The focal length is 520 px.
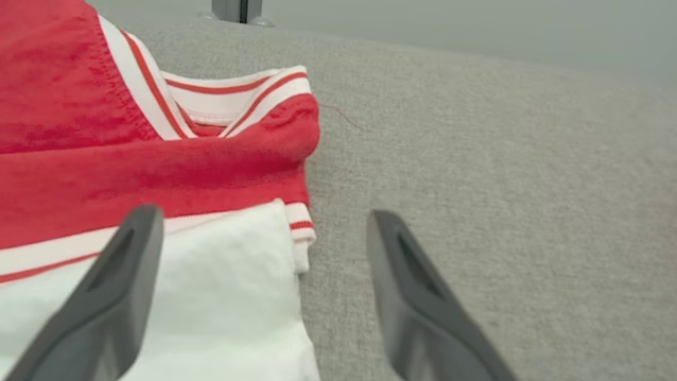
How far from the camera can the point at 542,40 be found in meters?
0.66

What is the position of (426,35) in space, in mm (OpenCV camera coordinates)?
(106, -192, 663)

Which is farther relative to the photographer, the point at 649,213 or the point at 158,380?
the point at 649,213

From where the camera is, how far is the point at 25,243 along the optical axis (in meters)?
0.16

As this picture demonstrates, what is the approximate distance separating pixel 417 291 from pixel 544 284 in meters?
0.14

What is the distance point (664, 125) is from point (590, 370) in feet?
0.72

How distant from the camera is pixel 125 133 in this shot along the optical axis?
0.20 m

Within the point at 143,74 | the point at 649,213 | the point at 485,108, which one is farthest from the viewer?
the point at 485,108

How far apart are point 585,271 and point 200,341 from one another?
0.15 m

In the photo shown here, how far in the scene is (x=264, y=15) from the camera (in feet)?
2.15

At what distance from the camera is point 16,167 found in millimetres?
166

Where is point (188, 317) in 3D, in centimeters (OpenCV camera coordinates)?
(-4.5, 3.8, 15.2)

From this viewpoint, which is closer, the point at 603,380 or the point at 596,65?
the point at 603,380

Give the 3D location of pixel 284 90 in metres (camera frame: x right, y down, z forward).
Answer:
(-0.023, -0.042, 0.215)

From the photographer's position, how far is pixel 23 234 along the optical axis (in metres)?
0.16

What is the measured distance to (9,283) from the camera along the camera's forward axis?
0.462ft

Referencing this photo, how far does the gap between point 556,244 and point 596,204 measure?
0.145ft

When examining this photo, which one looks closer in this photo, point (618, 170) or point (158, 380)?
point (158, 380)

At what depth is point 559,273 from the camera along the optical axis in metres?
0.21

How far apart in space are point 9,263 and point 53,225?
0.02 meters

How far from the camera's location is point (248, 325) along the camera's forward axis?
0.516 feet

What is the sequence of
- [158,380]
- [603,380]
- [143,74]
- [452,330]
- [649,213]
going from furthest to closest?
[649,213]
[143,74]
[603,380]
[158,380]
[452,330]

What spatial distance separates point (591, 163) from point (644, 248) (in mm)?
60
